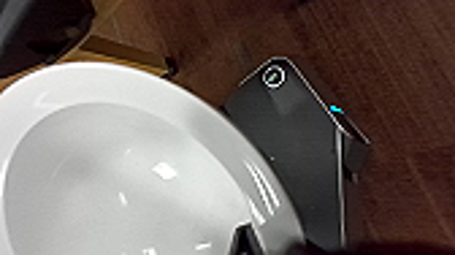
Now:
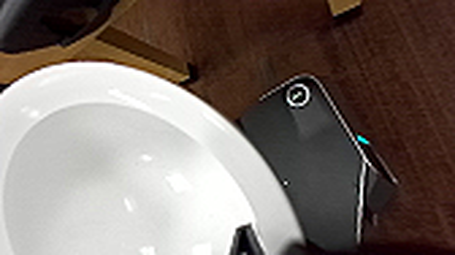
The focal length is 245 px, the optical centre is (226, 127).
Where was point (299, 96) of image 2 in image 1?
[274, 77]
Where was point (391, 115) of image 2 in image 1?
[360, 82]
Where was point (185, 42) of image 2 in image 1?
[158, 36]
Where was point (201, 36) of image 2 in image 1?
[173, 28]
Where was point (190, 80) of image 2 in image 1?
[170, 73]
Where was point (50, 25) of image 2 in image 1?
[34, 48]
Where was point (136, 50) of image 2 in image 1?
[112, 52]
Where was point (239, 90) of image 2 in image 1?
[219, 77]
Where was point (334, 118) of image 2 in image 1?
[307, 92]
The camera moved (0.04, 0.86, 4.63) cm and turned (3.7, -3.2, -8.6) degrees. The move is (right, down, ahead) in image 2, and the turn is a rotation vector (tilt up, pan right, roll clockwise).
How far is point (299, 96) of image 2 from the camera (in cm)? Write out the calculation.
In image 1: (274, 77)
Lens distortion: small
Without the rotation = (274, 77) rotated by (-3.7, 3.2, 8.6) degrees = (294, 101)
Disparity in x = 294 - 299 = -5 px, too small to triangulate
Depth ≈ 57.6 cm
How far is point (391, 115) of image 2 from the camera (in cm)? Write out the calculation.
In image 1: (360, 82)
Lens distortion: small
Without the rotation = (360, 82) rotated by (-3.7, 3.2, 8.6) degrees = (382, 119)
Disparity in x = 382 - 391 = -9 px, too small to triangulate
Depth ≈ 71.9 cm
